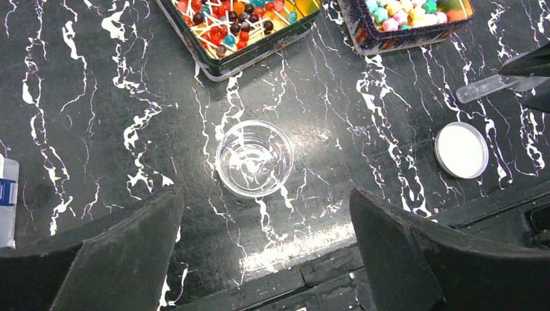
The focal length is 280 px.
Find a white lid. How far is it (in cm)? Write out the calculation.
Pixel: (461, 145)
Endpoints: (461, 122), (461, 177)
Size in the image = 177 - 122 = 55 px
Actual size ~ 8.6 cm
Distance from the camera = focal length * actual size / size in the image = 280 * 8.6 / 55 = 43.8 cm
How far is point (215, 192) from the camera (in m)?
0.343
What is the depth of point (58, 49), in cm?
33.9
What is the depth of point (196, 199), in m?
0.337
